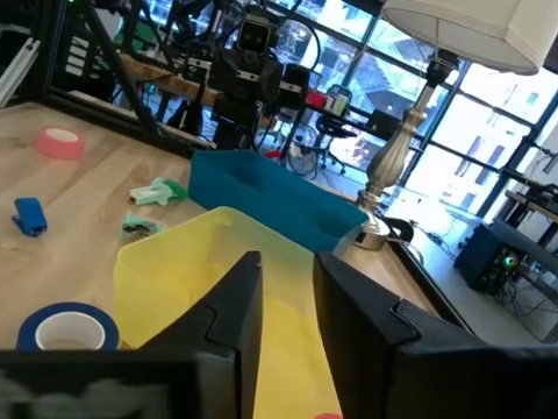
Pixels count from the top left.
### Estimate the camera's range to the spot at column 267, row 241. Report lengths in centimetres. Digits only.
42

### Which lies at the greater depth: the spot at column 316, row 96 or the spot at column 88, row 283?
spot at column 316, row 96

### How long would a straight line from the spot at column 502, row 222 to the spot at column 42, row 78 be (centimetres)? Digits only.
383

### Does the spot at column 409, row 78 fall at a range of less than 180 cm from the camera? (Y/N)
N

